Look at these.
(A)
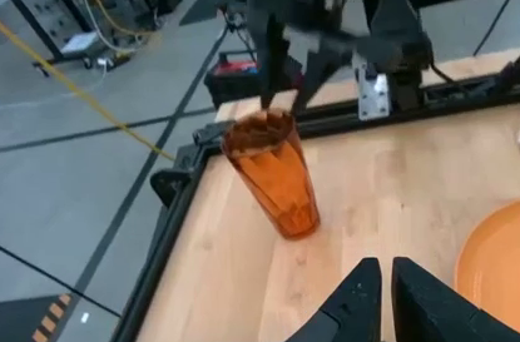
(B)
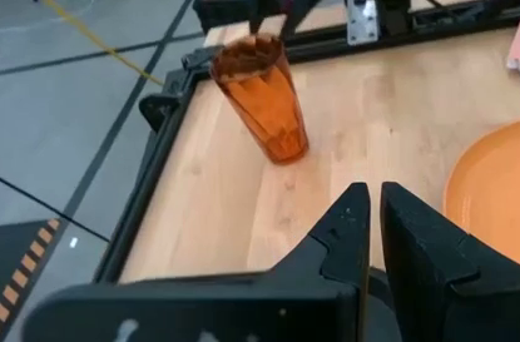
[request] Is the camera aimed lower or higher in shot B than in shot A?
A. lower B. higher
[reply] A.
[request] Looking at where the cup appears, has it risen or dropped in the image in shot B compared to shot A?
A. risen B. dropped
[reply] A.
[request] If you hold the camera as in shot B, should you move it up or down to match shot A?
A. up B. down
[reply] A.
